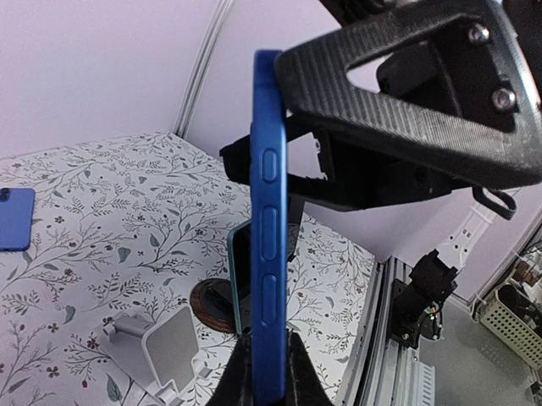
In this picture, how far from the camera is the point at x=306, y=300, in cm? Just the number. 45.3
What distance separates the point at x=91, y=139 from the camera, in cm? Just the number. 60.7
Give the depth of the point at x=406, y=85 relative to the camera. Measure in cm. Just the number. 10.7
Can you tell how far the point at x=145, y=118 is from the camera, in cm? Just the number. 73.4
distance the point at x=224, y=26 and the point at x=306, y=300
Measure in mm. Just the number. 763
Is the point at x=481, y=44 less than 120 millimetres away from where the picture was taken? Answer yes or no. Yes.
